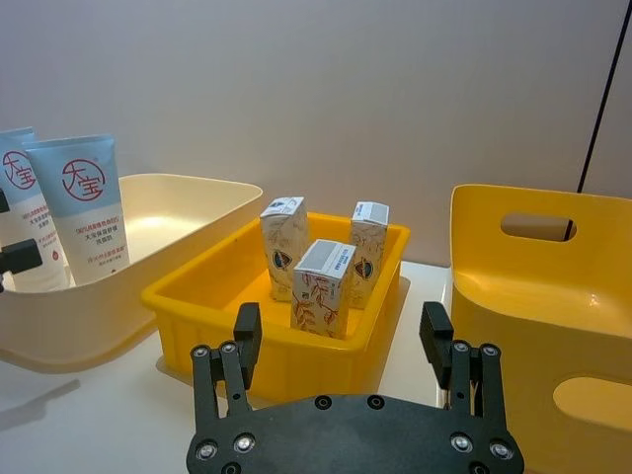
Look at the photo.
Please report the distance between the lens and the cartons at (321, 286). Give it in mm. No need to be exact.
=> Approximately 268 mm.
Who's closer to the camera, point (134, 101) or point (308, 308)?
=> Point (308, 308).
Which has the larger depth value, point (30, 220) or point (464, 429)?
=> Point (30, 220).
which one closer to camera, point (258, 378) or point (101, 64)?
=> Point (258, 378).
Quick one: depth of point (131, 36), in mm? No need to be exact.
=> Approximately 563 mm.
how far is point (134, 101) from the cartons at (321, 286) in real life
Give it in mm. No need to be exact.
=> Approximately 508 mm.
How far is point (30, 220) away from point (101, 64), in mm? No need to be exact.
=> Approximately 335 mm.
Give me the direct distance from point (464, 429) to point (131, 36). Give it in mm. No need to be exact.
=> Approximately 653 mm.
